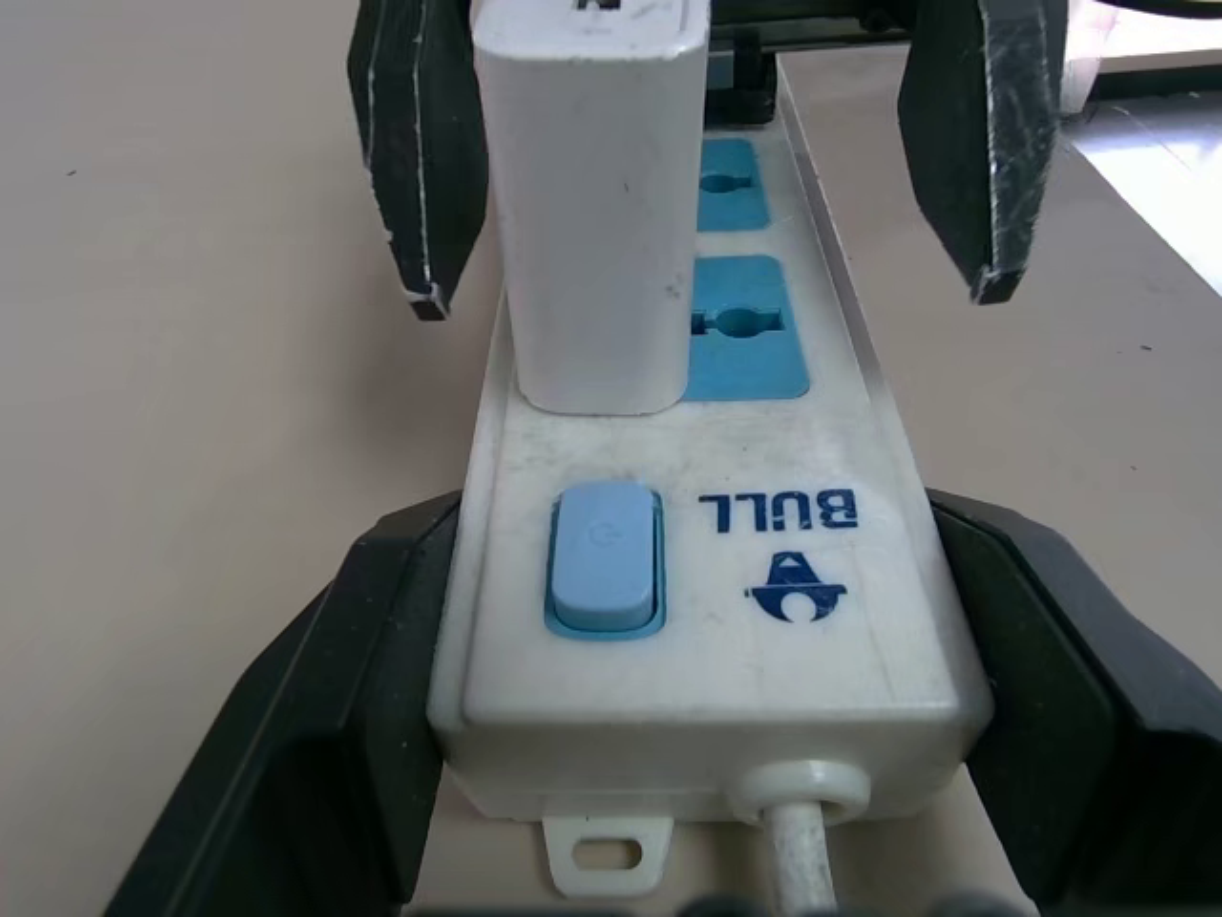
1. Looking at the blue switch near x=608, y=520, how wide is it? Reply in plain English.
1.2 centimeters, roughly.
